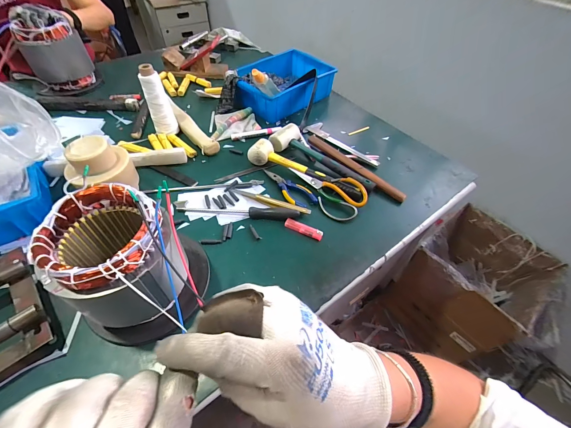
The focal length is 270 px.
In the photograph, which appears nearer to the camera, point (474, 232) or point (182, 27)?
point (474, 232)

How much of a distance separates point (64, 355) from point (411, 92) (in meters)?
1.427

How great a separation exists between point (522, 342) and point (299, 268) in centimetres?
81.1

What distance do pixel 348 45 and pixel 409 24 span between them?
0.403 m

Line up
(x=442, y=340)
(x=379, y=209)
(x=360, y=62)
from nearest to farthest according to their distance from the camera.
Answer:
(x=379, y=209) < (x=442, y=340) < (x=360, y=62)

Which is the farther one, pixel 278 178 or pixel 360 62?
pixel 360 62

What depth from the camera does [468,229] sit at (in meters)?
1.153

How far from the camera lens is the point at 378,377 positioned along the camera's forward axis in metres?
0.198

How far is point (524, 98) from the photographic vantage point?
654mm

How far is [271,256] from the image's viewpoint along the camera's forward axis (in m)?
0.513

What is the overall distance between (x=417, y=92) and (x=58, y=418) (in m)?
1.412

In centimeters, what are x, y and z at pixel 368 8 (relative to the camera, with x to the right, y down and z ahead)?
(37.9, -94.0, 123.7)

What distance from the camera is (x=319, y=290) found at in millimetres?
476

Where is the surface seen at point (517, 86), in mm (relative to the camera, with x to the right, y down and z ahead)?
(577, -317, 672)

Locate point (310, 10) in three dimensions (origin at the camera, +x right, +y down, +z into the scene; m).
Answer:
(0.142, -1.152, 1.531)

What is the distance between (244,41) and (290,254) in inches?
42.05

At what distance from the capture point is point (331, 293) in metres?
0.473

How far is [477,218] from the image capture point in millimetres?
1096

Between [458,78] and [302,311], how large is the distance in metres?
1.083

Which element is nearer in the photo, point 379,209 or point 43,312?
point 43,312

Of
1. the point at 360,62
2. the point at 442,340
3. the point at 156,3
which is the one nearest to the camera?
the point at 442,340

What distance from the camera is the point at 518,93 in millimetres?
673

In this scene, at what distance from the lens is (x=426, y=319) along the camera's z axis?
1.071 meters
